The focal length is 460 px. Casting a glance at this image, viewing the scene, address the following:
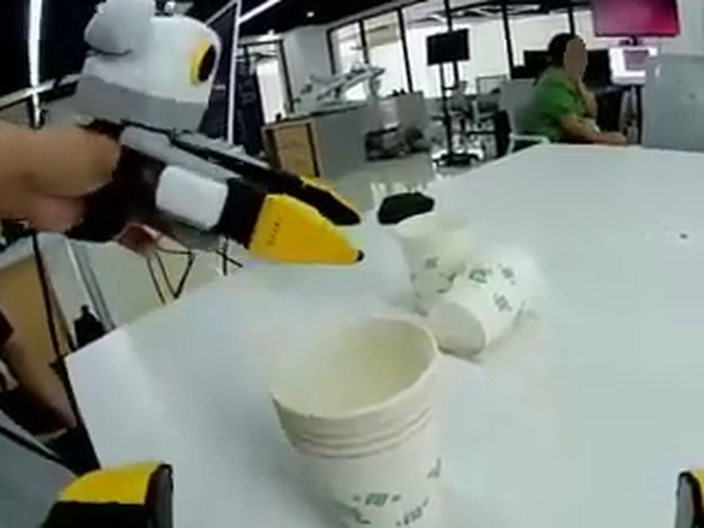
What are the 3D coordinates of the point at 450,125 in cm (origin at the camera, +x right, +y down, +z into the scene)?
(104.9, -150.6, 479.5)

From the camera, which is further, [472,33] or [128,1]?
[472,33]

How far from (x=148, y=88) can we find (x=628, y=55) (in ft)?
10.279

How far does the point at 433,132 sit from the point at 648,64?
3.980 m

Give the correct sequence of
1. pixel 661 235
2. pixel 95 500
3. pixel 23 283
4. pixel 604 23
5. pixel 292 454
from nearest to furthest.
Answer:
pixel 95 500
pixel 292 454
pixel 661 235
pixel 23 283
pixel 604 23

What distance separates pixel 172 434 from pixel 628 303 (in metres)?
0.409

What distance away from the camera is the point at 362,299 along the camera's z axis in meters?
0.493

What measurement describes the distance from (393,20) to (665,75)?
4653mm

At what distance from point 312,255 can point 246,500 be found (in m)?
0.162

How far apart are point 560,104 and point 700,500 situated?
2.348m

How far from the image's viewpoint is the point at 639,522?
0.175 m

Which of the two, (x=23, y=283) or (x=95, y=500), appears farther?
(x=23, y=283)

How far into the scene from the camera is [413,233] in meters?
0.419

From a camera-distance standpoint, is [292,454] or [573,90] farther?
[573,90]

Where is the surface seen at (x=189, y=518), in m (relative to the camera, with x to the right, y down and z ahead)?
(-0.108, 0.159, 0.249)

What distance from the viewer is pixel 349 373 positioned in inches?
8.58

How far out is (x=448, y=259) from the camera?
39.4 centimetres

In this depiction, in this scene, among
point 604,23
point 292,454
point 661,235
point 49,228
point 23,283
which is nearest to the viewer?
point 49,228

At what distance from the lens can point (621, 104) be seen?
3.025m

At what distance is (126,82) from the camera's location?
208mm

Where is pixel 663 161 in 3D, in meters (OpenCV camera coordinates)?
(0.670, -0.226, 0.824)

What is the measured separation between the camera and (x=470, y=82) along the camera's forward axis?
502.8 cm

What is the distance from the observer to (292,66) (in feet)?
17.846
